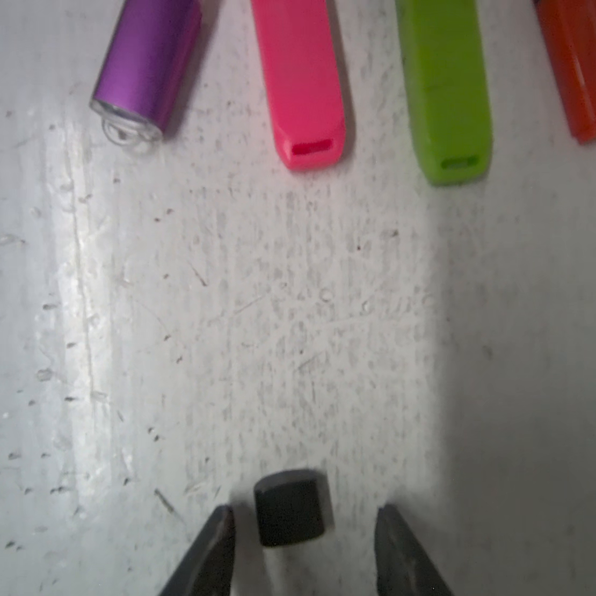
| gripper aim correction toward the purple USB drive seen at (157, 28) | left 3.7 cm and up 10.7 cm |
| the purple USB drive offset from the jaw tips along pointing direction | 4.3 cm |
